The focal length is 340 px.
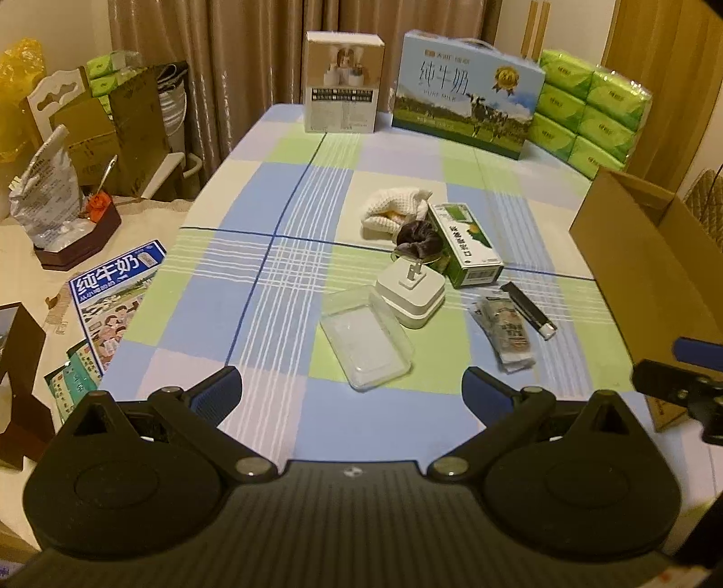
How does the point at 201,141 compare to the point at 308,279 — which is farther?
the point at 201,141

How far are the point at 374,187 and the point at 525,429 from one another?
440 mm

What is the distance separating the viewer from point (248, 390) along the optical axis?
0.261m

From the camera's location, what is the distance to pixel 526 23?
2.497 ft

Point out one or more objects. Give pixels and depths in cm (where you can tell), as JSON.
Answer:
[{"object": "dark scrunchie", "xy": [416, 240], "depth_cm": 35.8}, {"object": "white cloth", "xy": [393, 211], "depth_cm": 37.9}, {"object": "table", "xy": [280, 317], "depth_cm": 31.4}, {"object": "white plug", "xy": [411, 294], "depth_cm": 31.1}, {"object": "clear tray", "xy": [366, 344]}, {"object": "green carton", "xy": [466, 247], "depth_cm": 35.6}]

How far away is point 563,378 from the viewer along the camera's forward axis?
28.5 centimetres

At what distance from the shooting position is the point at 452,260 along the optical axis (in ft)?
1.153

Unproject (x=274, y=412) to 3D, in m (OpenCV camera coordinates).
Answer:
(-0.063, 0.098, 0.251)

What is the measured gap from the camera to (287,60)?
121.8 cm

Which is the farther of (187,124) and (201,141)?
(201,141)

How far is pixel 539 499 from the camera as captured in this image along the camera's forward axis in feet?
0.149

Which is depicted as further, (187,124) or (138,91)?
(187,124)

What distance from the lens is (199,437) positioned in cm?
6.9

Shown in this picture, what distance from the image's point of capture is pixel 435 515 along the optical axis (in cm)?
4.7

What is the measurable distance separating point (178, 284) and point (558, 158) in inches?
31.29

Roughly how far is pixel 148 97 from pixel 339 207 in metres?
1.041

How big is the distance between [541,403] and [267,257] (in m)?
0.326

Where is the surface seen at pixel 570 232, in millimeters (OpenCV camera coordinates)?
(340, -87, 448)
